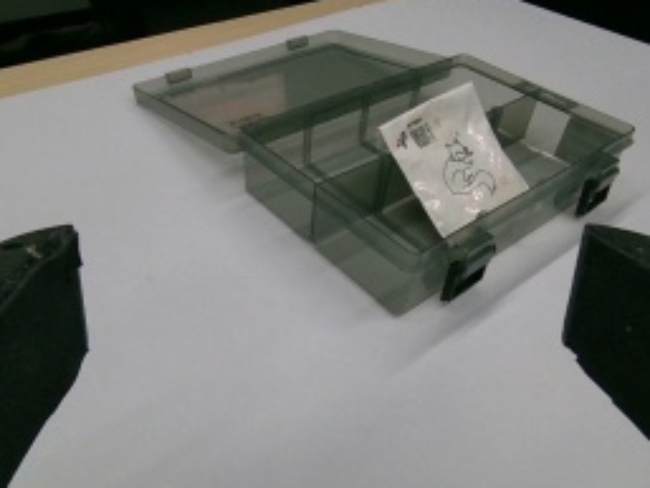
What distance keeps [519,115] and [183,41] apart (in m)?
0.33

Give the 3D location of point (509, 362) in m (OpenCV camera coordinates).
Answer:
(0.081, 0.052, 0.246)

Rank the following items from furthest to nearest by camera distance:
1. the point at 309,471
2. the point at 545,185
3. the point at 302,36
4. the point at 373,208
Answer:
the point at 302,36
the point at 373,208
the point at 545,185
the point at 309,471

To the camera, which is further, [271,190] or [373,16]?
[373,16]

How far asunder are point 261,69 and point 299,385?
0.30 m

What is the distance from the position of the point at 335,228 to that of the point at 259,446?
11.0 cm

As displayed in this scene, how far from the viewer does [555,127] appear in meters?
0.37

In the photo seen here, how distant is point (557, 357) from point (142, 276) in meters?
0.20

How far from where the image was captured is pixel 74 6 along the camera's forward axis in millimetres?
1510

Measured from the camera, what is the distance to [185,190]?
321 millimetres

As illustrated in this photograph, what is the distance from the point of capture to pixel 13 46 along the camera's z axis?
177.7 cm

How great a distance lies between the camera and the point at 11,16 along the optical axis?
145.3 centimetres

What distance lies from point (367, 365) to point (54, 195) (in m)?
0.20

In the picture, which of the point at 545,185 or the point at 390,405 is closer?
the point at 390,405

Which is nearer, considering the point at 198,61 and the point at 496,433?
the point at 496,433

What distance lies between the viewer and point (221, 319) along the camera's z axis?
0.818 feet

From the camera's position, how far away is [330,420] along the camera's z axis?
216 mm

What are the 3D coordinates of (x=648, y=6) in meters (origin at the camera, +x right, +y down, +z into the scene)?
(0.433, -0.319, 0.764)

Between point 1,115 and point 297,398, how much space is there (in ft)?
0.98

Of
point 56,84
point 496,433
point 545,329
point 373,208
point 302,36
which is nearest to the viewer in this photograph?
point 496,433

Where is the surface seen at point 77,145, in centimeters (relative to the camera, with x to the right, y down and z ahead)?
(-16.0, -6.4, 34.5)

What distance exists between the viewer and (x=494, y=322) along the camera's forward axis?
0.865ft

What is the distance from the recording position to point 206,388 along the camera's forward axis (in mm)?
221
